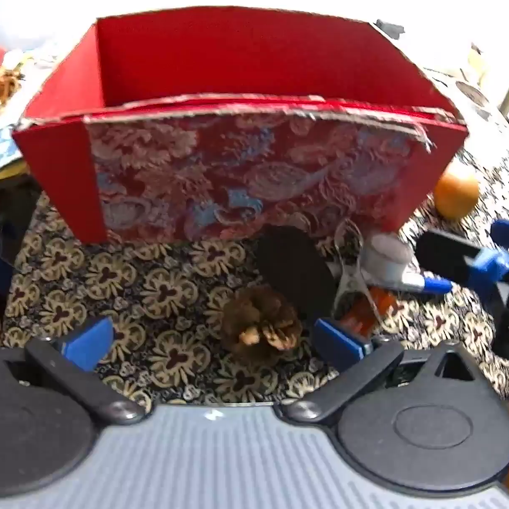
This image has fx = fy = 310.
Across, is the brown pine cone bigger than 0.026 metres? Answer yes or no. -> Yes
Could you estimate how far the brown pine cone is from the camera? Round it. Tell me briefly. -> It's about 0.18 metres away.
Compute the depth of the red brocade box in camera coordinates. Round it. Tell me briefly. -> I'd say 0.15 metres.
